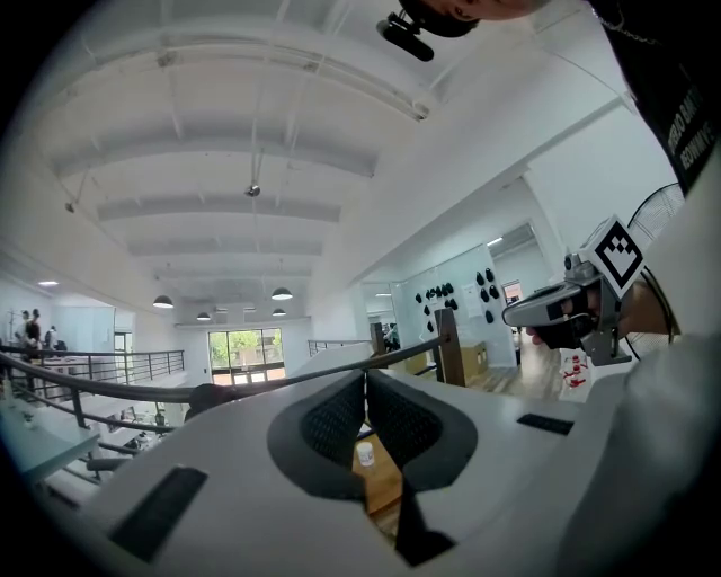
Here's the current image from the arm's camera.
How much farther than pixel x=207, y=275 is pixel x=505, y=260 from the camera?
1.22m
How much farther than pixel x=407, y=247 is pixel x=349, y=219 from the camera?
0.99m
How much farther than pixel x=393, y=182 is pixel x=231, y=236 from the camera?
1.29m
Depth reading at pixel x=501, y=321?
2.57m
